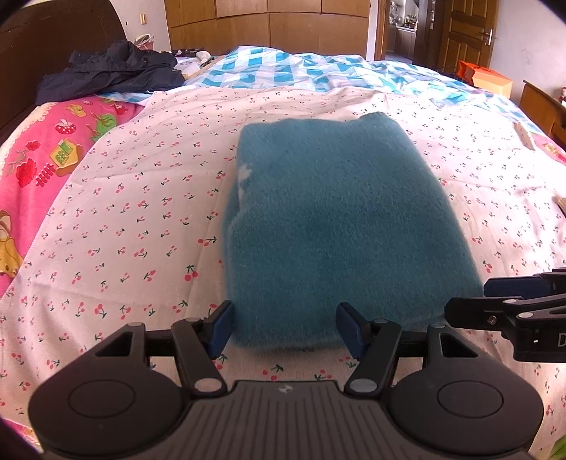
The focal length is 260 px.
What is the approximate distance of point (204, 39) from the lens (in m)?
1.604

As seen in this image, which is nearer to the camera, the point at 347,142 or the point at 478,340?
the point at 478,340

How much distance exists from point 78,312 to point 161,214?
151mm

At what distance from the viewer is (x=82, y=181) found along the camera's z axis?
332 mm

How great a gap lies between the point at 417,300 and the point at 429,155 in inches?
12.22

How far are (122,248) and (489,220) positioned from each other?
46.1 centimetres

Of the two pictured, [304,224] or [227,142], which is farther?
[227,142]

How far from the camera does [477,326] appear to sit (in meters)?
0.109

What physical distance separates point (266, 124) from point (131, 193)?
0.674 feet

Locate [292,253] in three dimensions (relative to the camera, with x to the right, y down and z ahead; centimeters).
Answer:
(0.5, 0.6, 18.2)

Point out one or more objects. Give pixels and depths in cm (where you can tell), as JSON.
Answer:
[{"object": "pink cartoon blanket", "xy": [39, 166]}, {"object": "orange box", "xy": [488, 79]}, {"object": "blue checked quilt", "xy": [318, 70], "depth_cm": 70.8}, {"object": "dark jacket", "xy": [109, 70], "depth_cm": 44.0}, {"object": "teal fuzzy garment", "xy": [329, 226], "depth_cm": 19.7}, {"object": "cherry-print sheet", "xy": [134, 219], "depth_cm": 28.6}]

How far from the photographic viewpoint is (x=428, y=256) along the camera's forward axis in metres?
0.183

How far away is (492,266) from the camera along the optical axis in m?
0.230

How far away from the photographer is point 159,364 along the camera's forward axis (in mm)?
165

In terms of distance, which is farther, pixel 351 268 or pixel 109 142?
pixel 109 142

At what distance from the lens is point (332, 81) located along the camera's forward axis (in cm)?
61.2

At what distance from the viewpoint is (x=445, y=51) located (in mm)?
1880

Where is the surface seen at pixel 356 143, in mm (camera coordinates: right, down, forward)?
(77, -111, 264)
